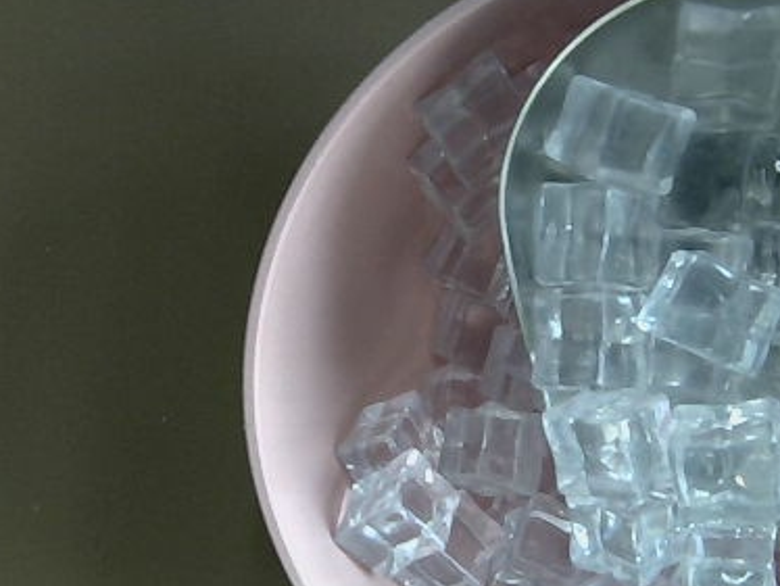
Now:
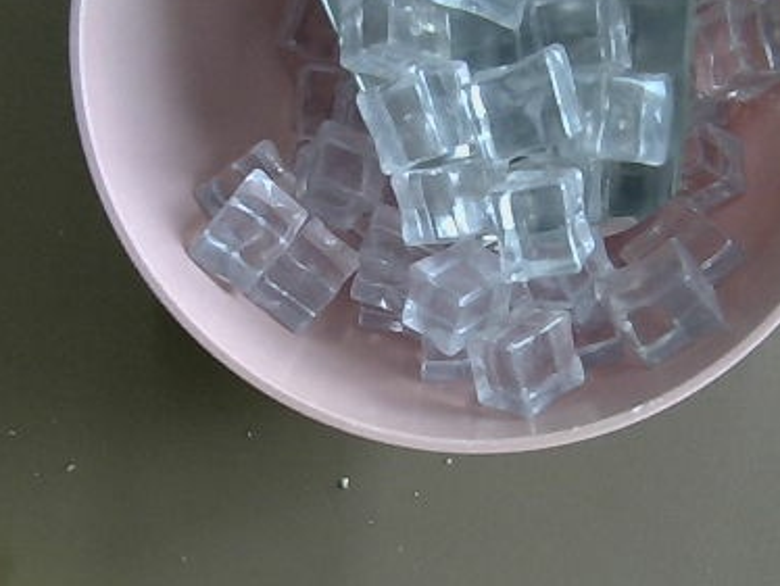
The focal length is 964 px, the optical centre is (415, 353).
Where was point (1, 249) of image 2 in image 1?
[97, 429]
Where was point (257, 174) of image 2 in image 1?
[416, 457]
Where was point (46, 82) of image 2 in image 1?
[162, 260]
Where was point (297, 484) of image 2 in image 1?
out of view
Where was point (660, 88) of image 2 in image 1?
out of view
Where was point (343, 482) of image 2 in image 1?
out of view
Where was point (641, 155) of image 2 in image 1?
out of view
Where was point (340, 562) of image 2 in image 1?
out of view
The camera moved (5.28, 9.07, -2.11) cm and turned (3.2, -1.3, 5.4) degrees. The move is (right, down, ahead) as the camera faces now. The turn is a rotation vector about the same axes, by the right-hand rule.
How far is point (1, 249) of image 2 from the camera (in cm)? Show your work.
Match in image 1: (97, 429)
Lens distortion: small
With the camera's turn undone = (97, 429) rotated by (-3.2, 1.3, -5.4) degrees = (130, 511)
Disparity in y = 511 - 249 = 262 px
Pixels from centre = 511 - 353 = 158 px
Depth = (focal length * move down - pixels from centre * move ahead) / disparity = (964 * 9.07 - 158 * (-2.11)) / 262 = (8743.48 - (-333.38)) / 262 = 9076.86 / 262 = 34.6 cm
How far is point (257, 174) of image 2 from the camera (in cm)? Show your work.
Match in image 1: (416, 457)
Lens distortion: small
With the camera's turn undone = (416, 457) rotated by (-3.2, 1.3, -5.4) degrees = (450, 510)
Disparity in y = 510 - 174 = 336 px
Pixels from centre = 510 - 353 = 157 px
Depth = (focal length * move down - pixels from centre * move ahead) / disparity = (964 * 9.07 - 157 * (-2.11)) / 336 = (8743.48 - (-331.27)) / 336 = 9074.75 / 336 = 27.0 cm
